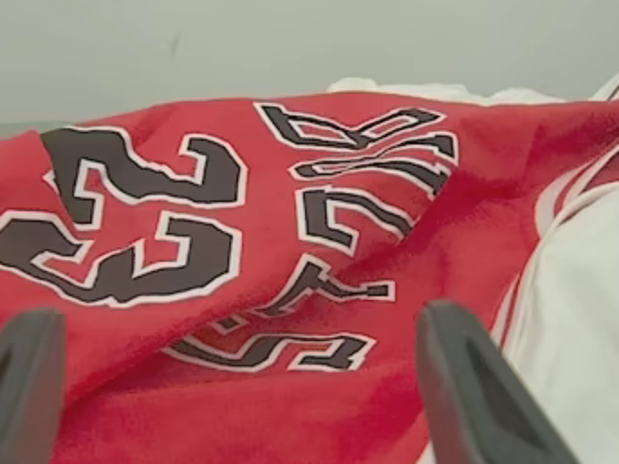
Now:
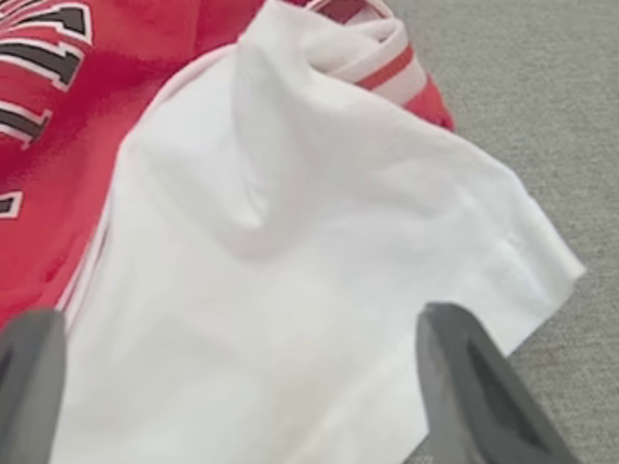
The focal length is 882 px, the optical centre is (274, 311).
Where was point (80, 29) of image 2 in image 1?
[449, 153]
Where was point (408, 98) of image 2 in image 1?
out of view
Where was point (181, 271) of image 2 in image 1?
[594, 357]
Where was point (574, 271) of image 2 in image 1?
out of view
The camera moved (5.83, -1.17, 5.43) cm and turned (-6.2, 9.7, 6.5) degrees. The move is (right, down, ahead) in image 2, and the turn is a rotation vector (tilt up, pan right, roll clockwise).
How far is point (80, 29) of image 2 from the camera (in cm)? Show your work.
Same point in image 1: (449, 153)
Lens distortion: small
With the camera's turn undone = (449, 153) rotated by (6.2, -9.7, -6.5) degrees = (276, 45)
Shift in x = 276 − 80 = 196 px
Pixels from centre = 276 − 274 = 2 px
Depth = (focal length × move right − pixels from centre × move ahead) / shift = (882 × 5.83 − 2 × 5.43) / 196 = (5142.06 − 10.86) / 196 = 5131.2 / 196 = 26.2 cm
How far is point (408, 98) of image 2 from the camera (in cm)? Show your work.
Same point in image 1: out of view, so can't triangulate
Depth ≈ 18.4 cm
